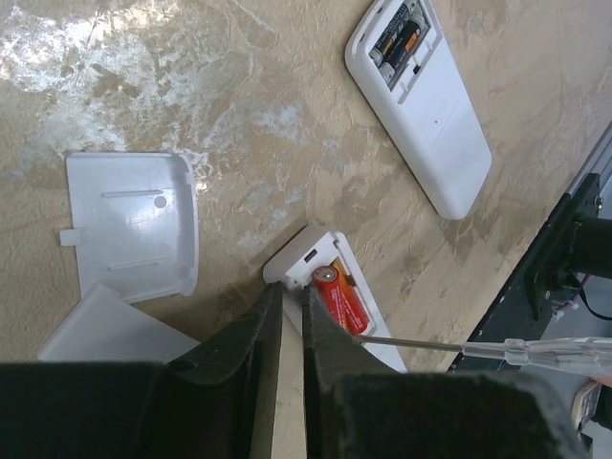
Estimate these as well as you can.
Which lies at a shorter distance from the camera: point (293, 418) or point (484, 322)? point (293, 418)
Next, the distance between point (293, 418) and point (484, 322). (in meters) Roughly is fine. 0.21
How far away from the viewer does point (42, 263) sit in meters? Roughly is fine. 0.11
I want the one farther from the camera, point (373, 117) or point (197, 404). point (373, 117)
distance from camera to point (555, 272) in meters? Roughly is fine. 0.40
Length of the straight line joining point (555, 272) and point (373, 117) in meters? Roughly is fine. 0.33
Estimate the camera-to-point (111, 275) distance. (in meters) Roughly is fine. 0.12
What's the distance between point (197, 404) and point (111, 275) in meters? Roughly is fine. 0.08
